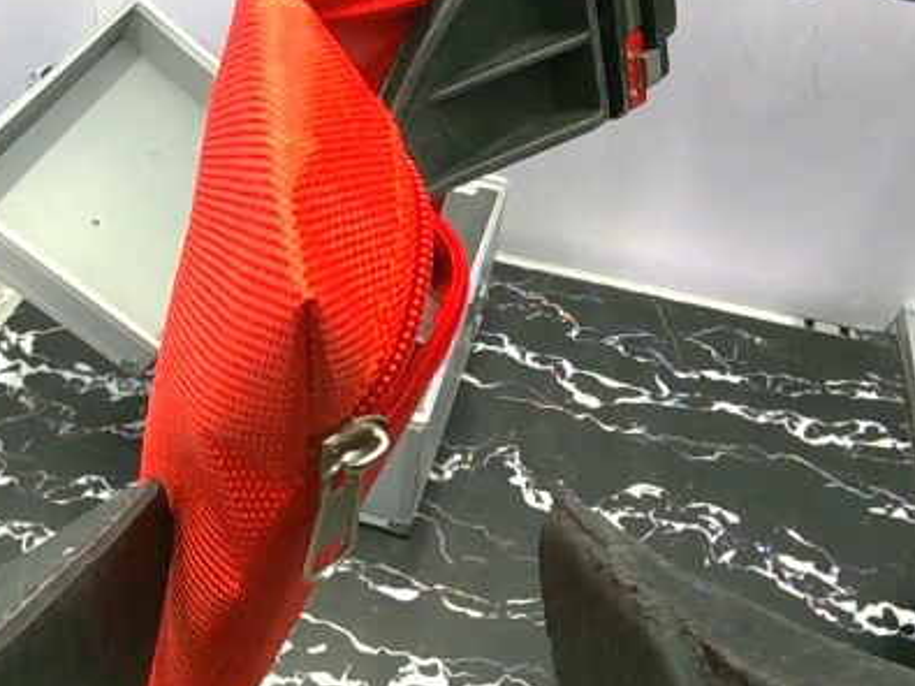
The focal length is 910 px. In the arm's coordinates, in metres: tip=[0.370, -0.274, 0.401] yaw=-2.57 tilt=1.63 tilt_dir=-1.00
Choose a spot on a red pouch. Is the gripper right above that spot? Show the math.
Red pouch: pixel (297, 362)
Spot straight below the gripper: (349, 517)
Offset right in the picture ≈ -0.009 m
Offset up in the picture ≈ -0.004 m
Picture right, in the arm's axes = (cos(yaw), sin(yaw)) = (cos(-2.57), sin(-2.57)) = (-0.841, -0.541)
Picture up, in the arm's axes = (-sin(yaw), cos(yaw)) = (0.541, -0.841)
Move = offset right × picture right + offset up × picture up = -0.009 × (-0.841, -0.541) + (-0.004) × (0.541, -0.841) = (0.005, 0.008) m
Target = tip + move = (0.370, -0.274) + (0.005, 0.008) = (0.375, -0.266) m
Length of the move = √(0.005² + 0.008²) = 0.009 m
Lined up (within 0.02 m)? 0.009 < 0.02, so yes
